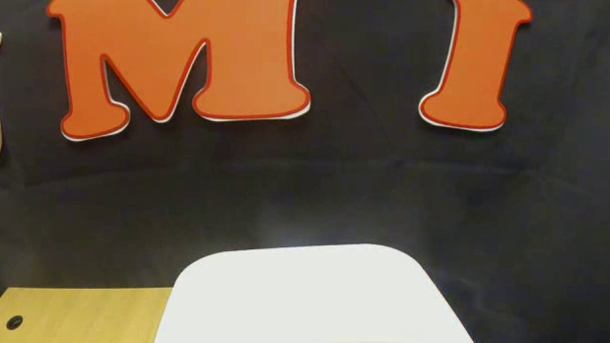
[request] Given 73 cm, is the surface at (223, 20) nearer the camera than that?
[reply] yes
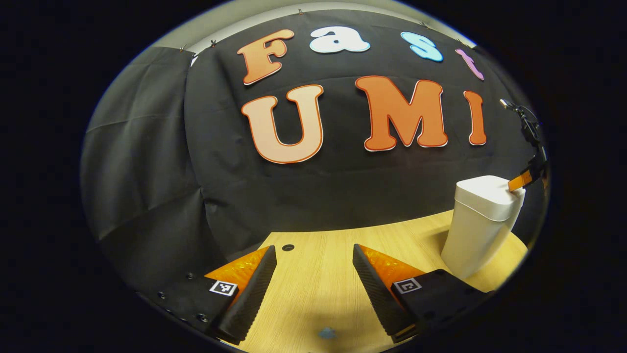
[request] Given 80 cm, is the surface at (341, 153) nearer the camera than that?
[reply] yes
